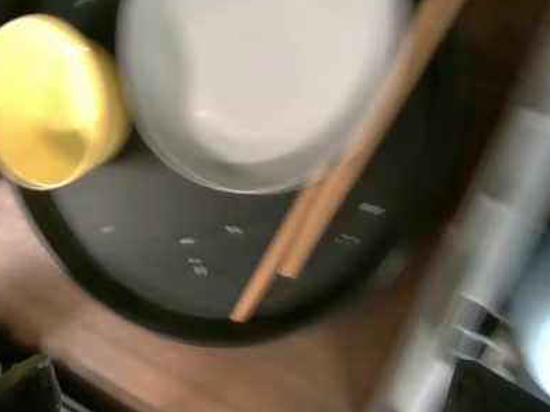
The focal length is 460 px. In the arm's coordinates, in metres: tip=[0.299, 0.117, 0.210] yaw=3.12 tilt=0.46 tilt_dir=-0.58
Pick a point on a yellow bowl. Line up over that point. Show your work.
Yellow bowl: pixel (51, 118)
Spot straight below the gripper: (379, 213)
Offset right in the picture ≈ -0.268 m
Offset up in the picture ≈ 0.059 m
Picture right, in the arm's axes = (cos(yaw), sin(yaw)) = (cos(3.12), sin(3.12)) = (-1.000, 0.022)
Picture up, in the arm's axes = (-sin(yaw), cos(yaw)) = (-0.022, -1.000)
Move = offset right · picture right + offset up · picture up = -0.268 · (-1.000, 0.022) + 0.059 · (-0.022, -1.000) = (0.267, -0.065) m
Goal = tip + move = (0.299, 0.117) + (0.267, -0.065) = (0.566, 0.052) m
Length of the move = √(0.267² + (-0.065)²) = 0.275 m
Lined up before moving (within 0.02 m)? 0.275 ≥ 0.02, so no
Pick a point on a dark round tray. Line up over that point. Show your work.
Dark round tray: pixel (158, 239)
Spot straight below the gripper: (379, 213)
Offset right in the picture ≈ -0.169 m
Offset up in the picture ≈ -0.036 m
Picture right, in the arm's axes = (cos(yaw), sin(yaw)) = (cos(3.12), sin(3.12)) = (-1.000, 0.022)
Picture up, in the arm's axes = (-sin(yaw), cos(yaw)) = (-0.022, -1.000)
Move = offset right · picture right + offset up · picture up = -0.169 · (-1.000, 0.022) + (-0.036) · (-0.022, -1.000) = (0.170, 0.032) m
Goal = tip + move = (0.299, 0.117) + (0.170, 0.032) = (0.469, 0.149) m
Length of the move = √(0.170² + 0.032²) = 0.173 m
Lined up before moving (within 0.02 m)? 0.173 ≥ 0.02, so no
